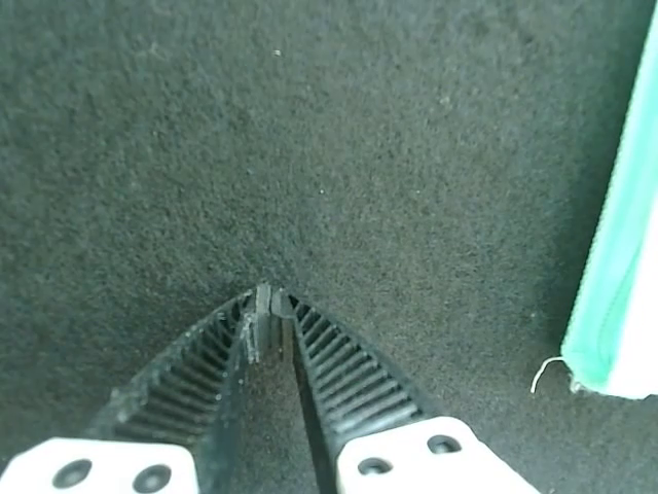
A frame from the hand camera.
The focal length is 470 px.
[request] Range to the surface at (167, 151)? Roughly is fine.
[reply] The camera is 0.15 metres from the surface at (167, 151).
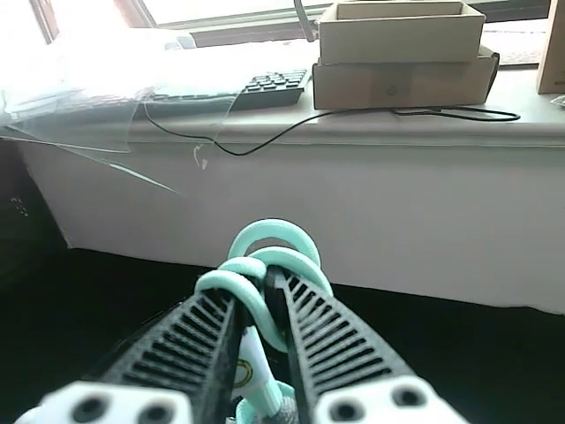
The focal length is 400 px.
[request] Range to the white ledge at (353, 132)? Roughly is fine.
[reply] The camera is 0.40 metres from the white ledge at (353, 132).
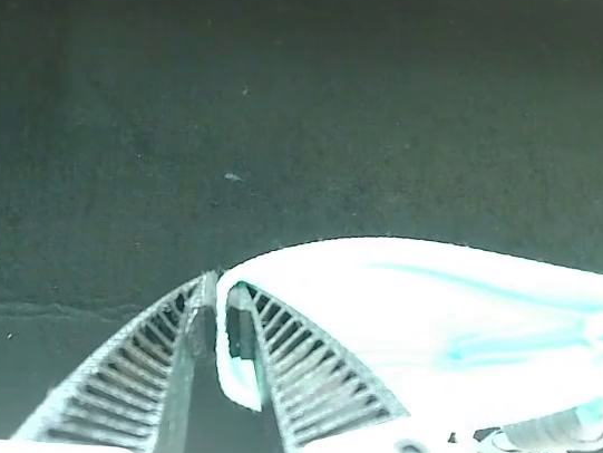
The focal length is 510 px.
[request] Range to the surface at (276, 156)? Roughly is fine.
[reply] The camera is 0.34 metres from the surface at (276, 156).
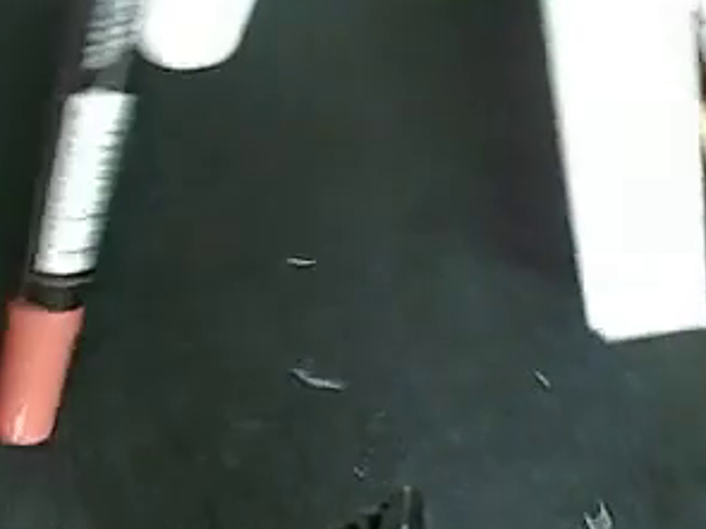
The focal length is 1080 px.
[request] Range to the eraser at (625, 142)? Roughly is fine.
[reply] The camera is 0.17 metres from the eraser at (625, 142).
